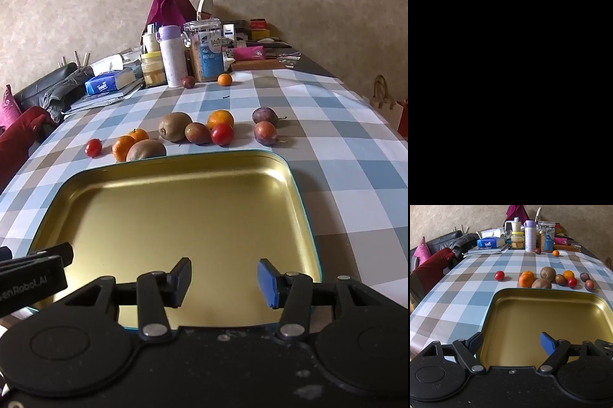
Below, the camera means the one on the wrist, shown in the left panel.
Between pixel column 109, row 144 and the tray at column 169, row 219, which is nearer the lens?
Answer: The tray at column 169, row 219
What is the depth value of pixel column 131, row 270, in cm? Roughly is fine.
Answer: About 23 centimeters
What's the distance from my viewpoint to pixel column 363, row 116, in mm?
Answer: About 387 millimeters
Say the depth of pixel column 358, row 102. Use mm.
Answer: About 428 millimeters
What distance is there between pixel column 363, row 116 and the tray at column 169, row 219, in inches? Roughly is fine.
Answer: About 17 inches
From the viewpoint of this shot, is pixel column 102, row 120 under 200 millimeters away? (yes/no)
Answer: No
